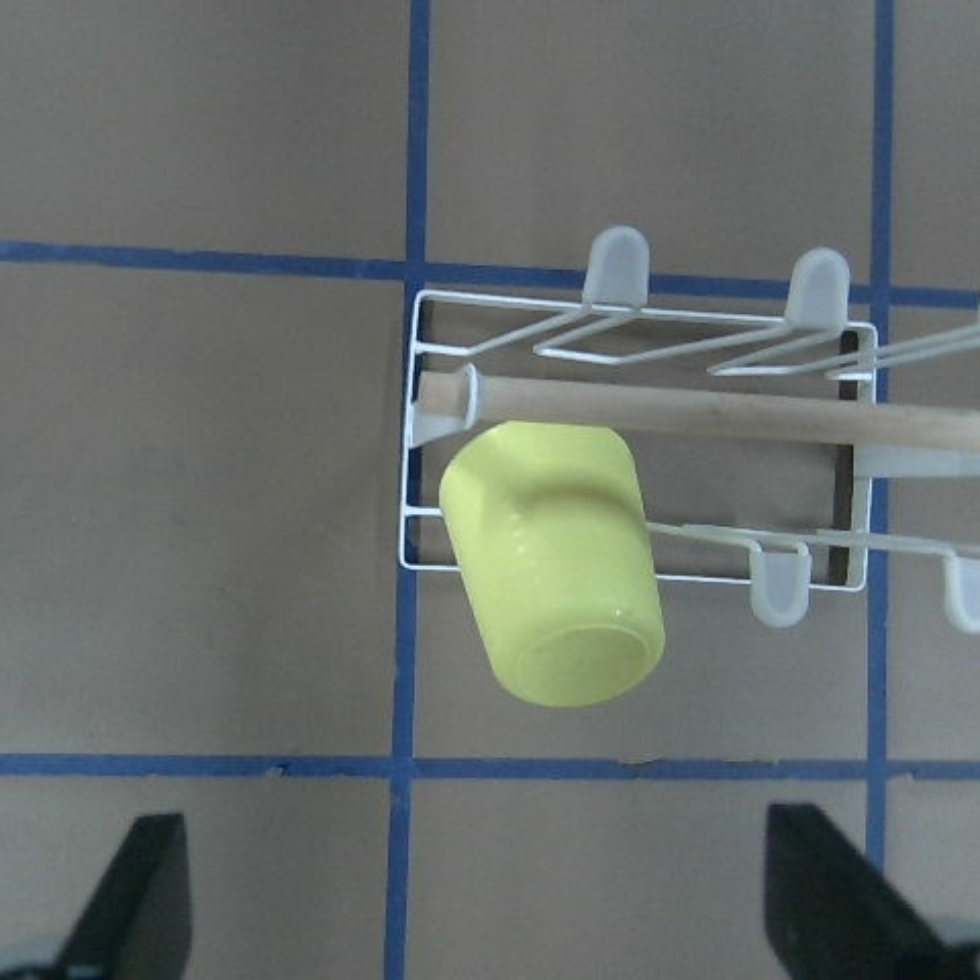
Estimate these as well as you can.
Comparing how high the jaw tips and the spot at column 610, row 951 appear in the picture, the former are higher.
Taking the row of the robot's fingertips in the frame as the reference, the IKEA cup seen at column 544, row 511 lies above it.
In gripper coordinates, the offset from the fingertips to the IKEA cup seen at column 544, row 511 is 1 inch to the right, 1 inch up and 6 inches forward.
